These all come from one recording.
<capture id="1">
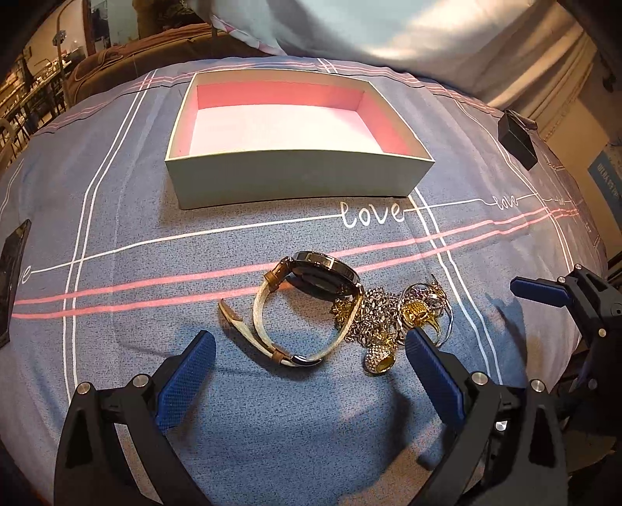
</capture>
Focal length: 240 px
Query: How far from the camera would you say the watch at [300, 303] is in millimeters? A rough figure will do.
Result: Approximately 144 mm.
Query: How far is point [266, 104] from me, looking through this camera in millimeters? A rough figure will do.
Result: It's about 230 mm away.
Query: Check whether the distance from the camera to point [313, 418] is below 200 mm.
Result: yes
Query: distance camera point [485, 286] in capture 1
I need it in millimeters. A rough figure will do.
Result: The camera is 181 mm from point [485, 286] in capture 1.
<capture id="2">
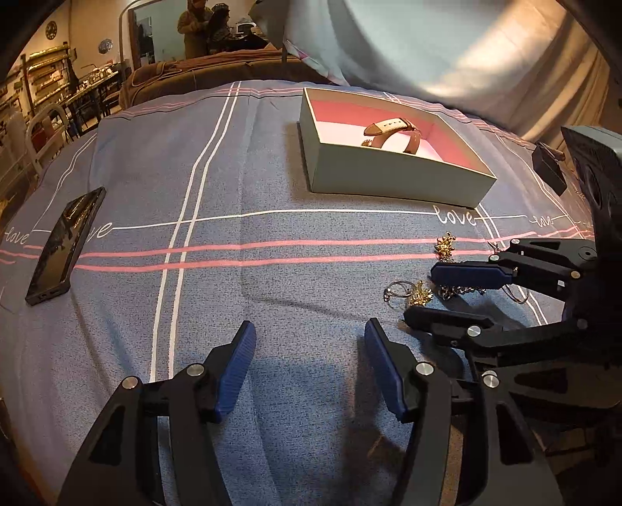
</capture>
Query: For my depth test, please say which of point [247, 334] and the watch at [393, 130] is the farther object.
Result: The watch at [393, 130] is more distant.
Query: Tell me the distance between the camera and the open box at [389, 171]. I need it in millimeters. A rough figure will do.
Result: Roughly 183 mm.
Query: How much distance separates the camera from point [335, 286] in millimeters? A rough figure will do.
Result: Close to 152 mm.
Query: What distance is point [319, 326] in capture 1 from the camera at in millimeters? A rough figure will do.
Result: 140 mm or so.
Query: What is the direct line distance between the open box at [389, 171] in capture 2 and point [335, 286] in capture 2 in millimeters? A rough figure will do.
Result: They're about 108 mm apart.
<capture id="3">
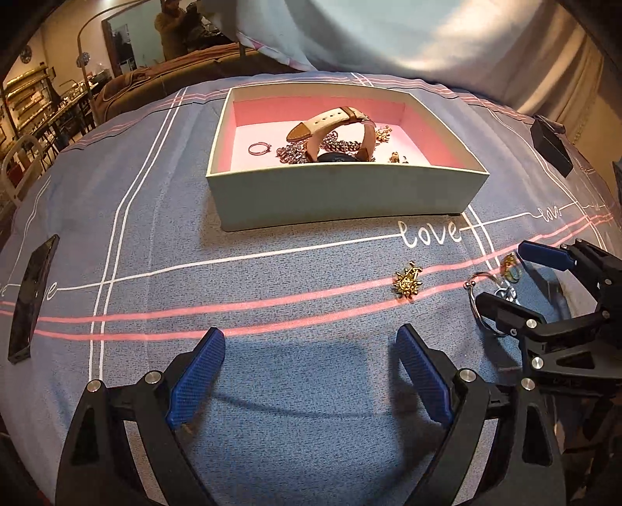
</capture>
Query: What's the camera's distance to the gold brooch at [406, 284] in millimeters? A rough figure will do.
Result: Looks like 139 mm.
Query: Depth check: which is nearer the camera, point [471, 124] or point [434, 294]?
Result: Closer: point [434, 294]
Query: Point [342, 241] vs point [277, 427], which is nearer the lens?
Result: It looks like point [277, 427] is nearer.
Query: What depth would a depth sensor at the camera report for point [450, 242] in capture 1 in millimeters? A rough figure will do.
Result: Close to 198 mm.
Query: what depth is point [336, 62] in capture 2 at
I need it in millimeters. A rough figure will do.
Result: Close to 438 mm.
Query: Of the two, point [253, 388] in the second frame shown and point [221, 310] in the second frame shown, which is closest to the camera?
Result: The closer one is point [253, 388] in the second frame shown.
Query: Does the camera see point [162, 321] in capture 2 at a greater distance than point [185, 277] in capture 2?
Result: no
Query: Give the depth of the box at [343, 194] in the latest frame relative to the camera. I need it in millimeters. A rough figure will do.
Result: I'd say 143 mm.
